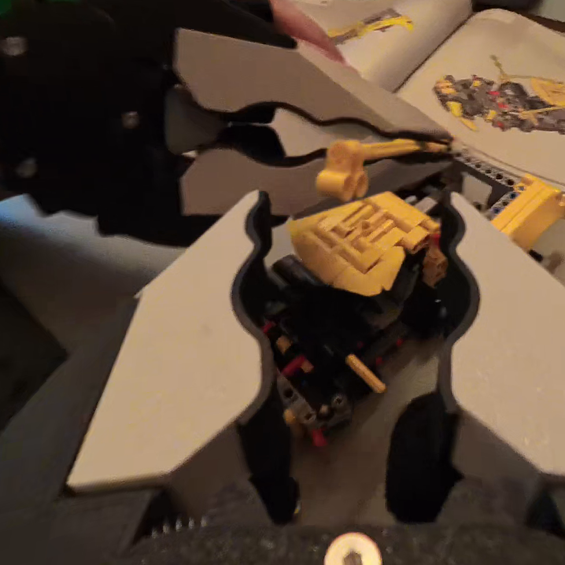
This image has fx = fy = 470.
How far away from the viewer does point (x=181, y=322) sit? 92 mm, roughly.
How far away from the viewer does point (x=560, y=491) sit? 58 mm.
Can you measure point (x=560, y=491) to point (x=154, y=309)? Best guess: 74 mm.
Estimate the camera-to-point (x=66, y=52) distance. About 162 mm.
